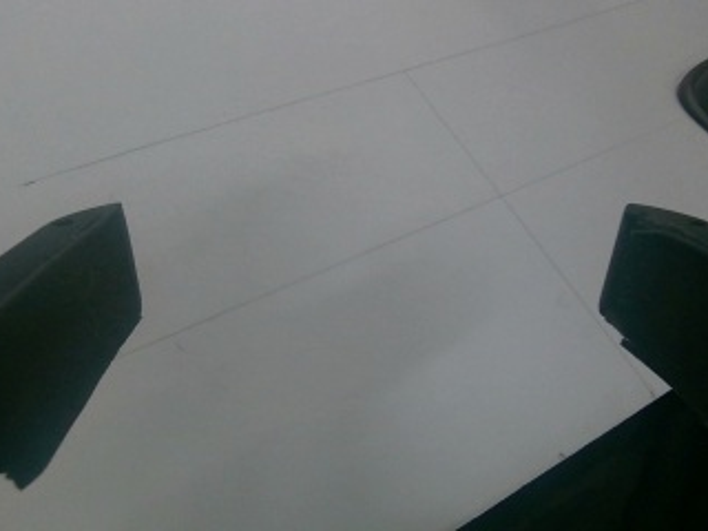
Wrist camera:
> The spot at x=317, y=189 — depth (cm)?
22.3 centimeters
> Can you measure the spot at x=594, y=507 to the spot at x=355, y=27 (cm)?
26.4 centimeters
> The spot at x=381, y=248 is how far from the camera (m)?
0.212 meters
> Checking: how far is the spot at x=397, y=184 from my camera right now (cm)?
23.0 centimeters
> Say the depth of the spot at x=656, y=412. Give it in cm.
19.3 centimeters
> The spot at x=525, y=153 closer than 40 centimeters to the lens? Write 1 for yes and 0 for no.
1
